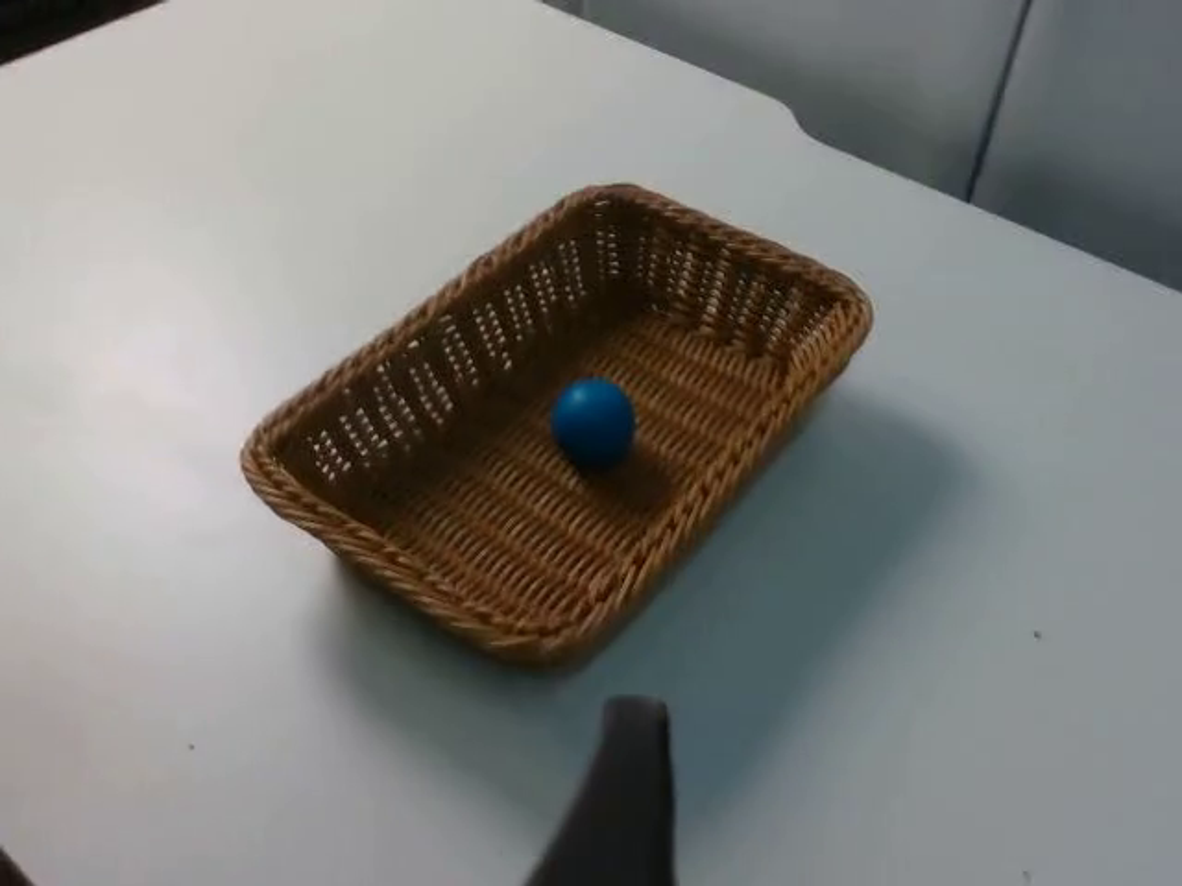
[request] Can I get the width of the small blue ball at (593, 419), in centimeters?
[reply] 4.2
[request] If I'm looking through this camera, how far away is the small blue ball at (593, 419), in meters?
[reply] 0.559
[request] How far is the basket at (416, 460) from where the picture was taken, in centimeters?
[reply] 58.7
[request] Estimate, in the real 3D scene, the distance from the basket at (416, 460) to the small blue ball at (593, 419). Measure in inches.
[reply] 3.9
